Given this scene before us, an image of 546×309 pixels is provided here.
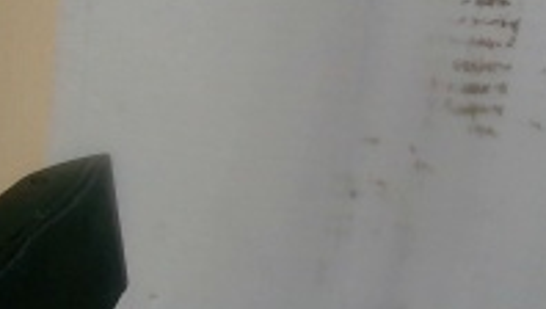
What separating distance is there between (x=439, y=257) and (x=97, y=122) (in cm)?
22.5

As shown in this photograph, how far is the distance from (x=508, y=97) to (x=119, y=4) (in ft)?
0.77

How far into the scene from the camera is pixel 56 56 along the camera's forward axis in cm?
39.6

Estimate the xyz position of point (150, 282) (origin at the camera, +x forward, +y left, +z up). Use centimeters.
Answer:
(38.5, 7.6, -8.1)

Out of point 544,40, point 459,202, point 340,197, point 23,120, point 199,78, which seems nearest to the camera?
point 544,40

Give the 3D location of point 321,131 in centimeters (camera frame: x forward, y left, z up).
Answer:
(33.4, -2.8, 1.3)

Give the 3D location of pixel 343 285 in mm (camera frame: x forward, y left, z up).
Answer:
(337, -40, -74)

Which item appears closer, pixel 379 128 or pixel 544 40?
pixel 544 40

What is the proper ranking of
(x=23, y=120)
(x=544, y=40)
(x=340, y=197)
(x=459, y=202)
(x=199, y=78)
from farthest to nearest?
(x=23, y=120)
(x=199, y=78)
(x=340, y=197)
(x=459, y=202)
(x=544, y=40)

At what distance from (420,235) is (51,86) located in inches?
9.93

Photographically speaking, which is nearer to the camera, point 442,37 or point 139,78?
point 442,37

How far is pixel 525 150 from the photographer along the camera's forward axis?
29.5 cm

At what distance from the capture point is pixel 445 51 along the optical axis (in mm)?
305

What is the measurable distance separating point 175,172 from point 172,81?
55 mm

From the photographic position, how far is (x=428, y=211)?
0.32 meters

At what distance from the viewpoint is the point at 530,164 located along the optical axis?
294mm

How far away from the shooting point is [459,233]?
31.1cm

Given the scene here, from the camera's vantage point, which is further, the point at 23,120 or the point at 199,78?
the point at 23,120

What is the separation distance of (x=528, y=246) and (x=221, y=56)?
7.86 inches

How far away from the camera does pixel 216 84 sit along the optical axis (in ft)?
1.17

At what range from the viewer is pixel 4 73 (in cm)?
43.7

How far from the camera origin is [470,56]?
30.1cm

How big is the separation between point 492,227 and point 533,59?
8.9 centimetres
